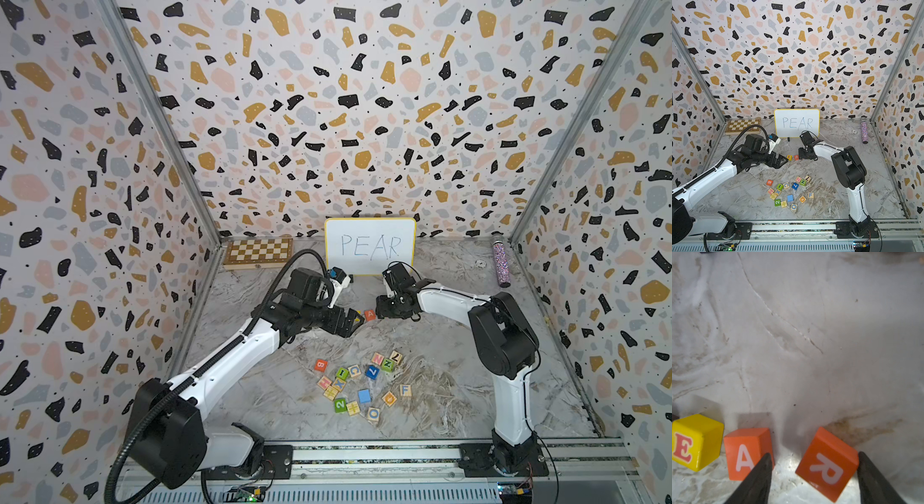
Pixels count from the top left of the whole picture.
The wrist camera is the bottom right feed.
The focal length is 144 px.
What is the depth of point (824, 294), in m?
0.10
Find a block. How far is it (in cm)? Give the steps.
Position in the image: (745, 455)
Endpoints: (726, 456), (772, 450)
Apparent size = sqrt((772 - 726)^2 + (456 - 450)^2) = 46 px
Real size: about 3.2 cm
Distance from the camera = focal length * real size / apparent size = 144 * 3.2 / 46 = 10.0 cm
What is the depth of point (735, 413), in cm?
11.7
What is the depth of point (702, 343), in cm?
12.0
